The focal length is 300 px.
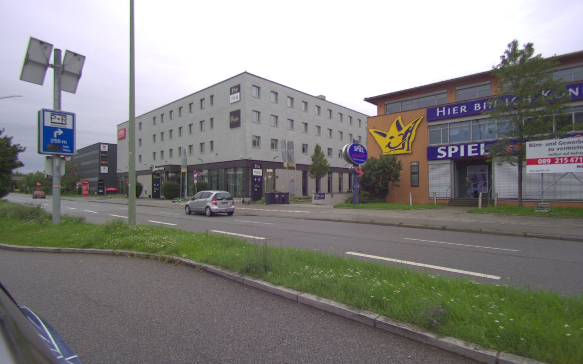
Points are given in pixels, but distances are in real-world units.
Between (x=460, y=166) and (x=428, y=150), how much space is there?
10.7 feet

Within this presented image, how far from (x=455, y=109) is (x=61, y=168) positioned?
8922cm

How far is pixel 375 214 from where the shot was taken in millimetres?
16524

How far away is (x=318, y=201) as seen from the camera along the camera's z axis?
2823 centimetres

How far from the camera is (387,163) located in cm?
2390

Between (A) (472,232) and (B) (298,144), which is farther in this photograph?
(B) (298,144)

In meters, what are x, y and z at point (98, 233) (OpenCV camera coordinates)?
(-5.01, 1.36, 8.06)

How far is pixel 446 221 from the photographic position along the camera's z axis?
1323 centimetres

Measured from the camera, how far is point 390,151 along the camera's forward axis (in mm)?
27082

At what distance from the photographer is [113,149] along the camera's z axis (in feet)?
243

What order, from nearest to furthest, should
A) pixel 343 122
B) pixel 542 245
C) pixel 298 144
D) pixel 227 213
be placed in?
pixel 542 245 < pixel 227 213 < pixel 298 144 < pixel 343 122

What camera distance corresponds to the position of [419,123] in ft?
83.5

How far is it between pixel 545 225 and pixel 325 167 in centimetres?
2517

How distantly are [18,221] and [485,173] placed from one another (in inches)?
1133

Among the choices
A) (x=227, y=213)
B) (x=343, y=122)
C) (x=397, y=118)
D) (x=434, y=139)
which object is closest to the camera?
(x=227, y=213)

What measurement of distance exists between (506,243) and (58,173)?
96.1 meters

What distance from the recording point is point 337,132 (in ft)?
169

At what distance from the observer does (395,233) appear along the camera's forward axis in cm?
1047

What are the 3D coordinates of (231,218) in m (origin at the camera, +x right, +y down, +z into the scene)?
(-3.16, 2.08, 17.37)

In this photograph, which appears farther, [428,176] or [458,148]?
[428,176]

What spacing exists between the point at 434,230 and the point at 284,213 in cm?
1001

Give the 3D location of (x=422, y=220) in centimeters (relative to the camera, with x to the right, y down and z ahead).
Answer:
(601, 171, 1339)

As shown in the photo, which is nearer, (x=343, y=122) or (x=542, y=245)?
(x=542, y=245)
